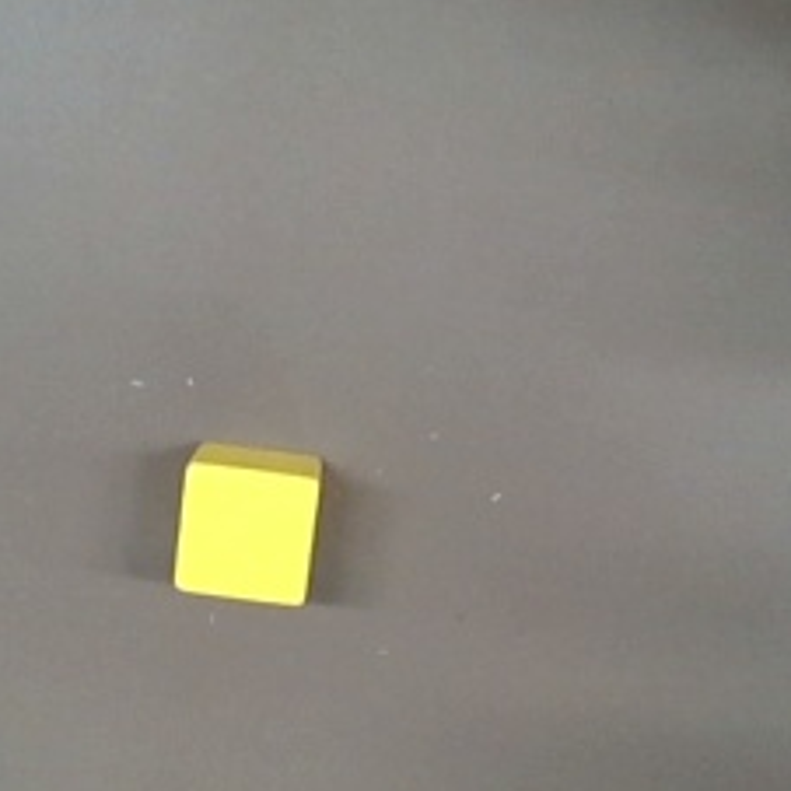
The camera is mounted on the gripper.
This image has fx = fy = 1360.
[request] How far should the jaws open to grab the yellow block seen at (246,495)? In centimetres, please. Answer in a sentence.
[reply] The physical width of the yellow block seen at (246,495) comes out to 4.8 centimetres.
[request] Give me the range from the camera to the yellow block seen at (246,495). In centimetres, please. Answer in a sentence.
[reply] The yellow block seen at (246,495) is at a depth of 50.3 centimetres.
